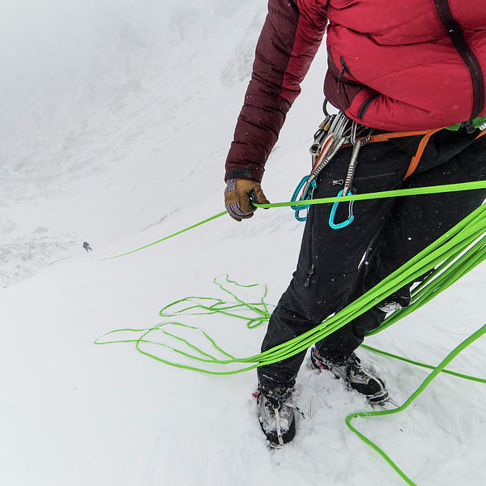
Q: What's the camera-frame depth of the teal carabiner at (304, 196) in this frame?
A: I'd say 0.86 m.
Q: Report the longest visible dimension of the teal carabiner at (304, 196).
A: Best guess, 0.10 m.
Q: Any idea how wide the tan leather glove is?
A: About 0.10 m, judging by the image.
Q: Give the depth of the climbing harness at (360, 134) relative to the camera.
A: The depth is 0.75 m.
